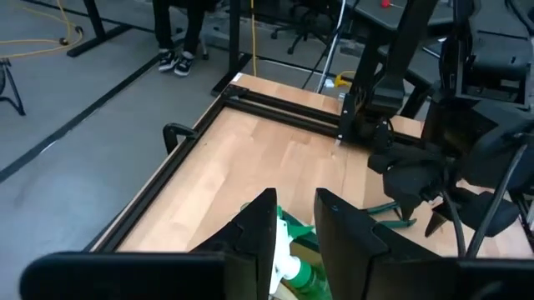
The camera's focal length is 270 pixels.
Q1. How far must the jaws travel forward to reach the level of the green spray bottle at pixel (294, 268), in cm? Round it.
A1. Looking down the gripper's axis, the fingertips are behind the green spray bottle at pixel (294, 268) by 14 cm.

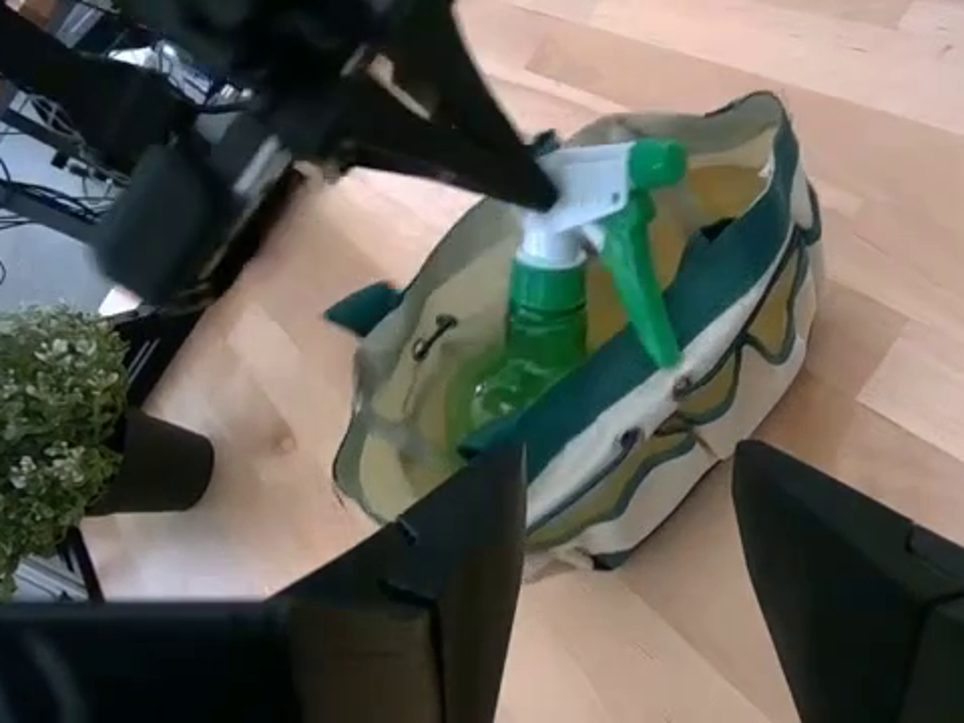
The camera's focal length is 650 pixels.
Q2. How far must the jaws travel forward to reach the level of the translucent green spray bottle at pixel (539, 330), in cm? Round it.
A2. Looking down the gripper's axis, the fingertips are behind the translucent green spray bottle at pixel (539, 330) by 12 cm.

